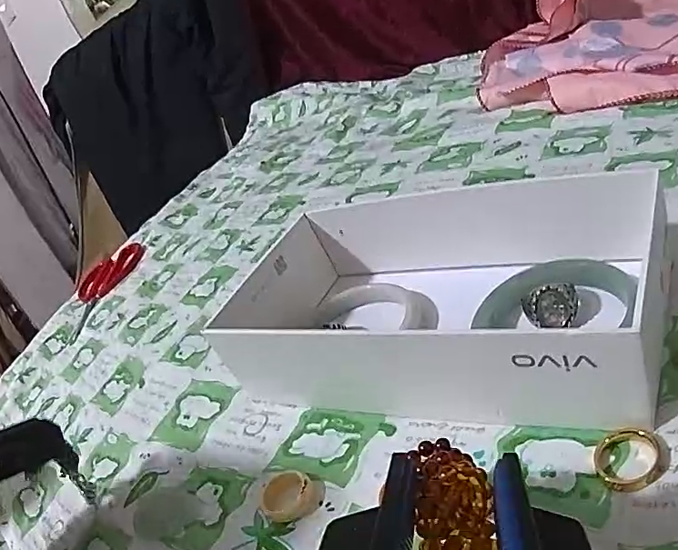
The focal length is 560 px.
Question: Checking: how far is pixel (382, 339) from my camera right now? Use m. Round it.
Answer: 0.19 m

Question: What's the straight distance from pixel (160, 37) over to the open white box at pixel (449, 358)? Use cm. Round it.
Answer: 98 cm

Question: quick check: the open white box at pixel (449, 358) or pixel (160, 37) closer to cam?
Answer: the open white box at pixel (449, 358)

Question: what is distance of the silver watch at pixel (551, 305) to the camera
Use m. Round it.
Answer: 0.22 m

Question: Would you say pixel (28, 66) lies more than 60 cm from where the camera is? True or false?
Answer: true

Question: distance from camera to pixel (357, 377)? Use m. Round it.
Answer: 0.21 m

